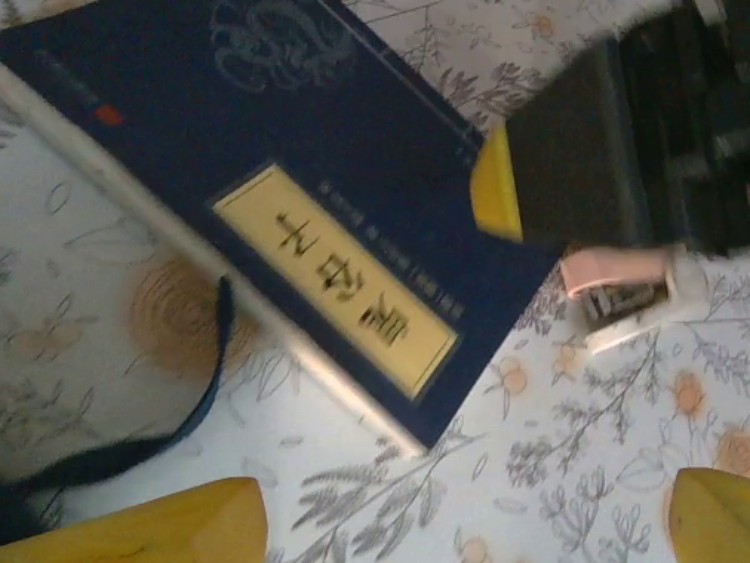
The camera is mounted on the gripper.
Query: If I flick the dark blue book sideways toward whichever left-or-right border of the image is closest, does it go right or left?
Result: Left.
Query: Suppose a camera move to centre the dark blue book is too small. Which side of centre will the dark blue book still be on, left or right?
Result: Left.
